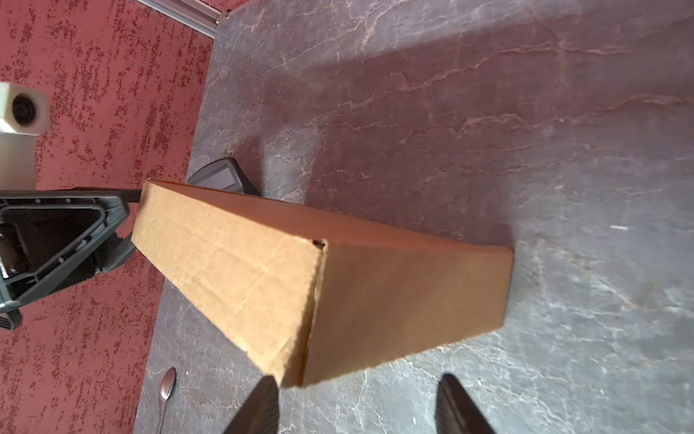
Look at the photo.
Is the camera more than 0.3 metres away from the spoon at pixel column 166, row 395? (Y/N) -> Y
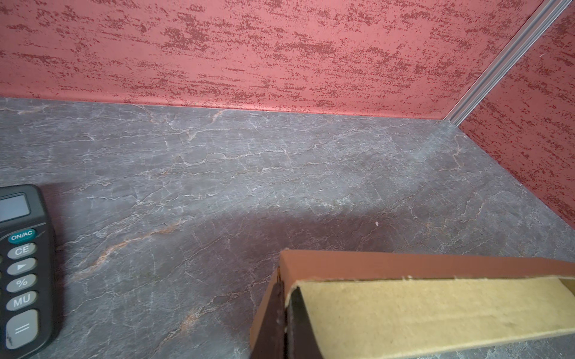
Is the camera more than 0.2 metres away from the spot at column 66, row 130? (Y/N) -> Y
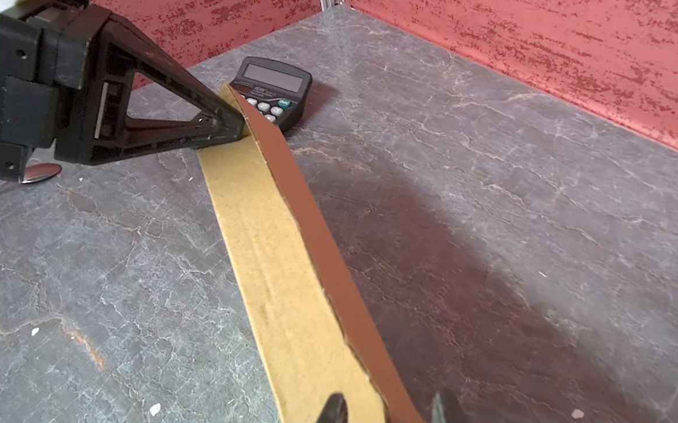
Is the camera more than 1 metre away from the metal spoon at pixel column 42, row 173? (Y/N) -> N
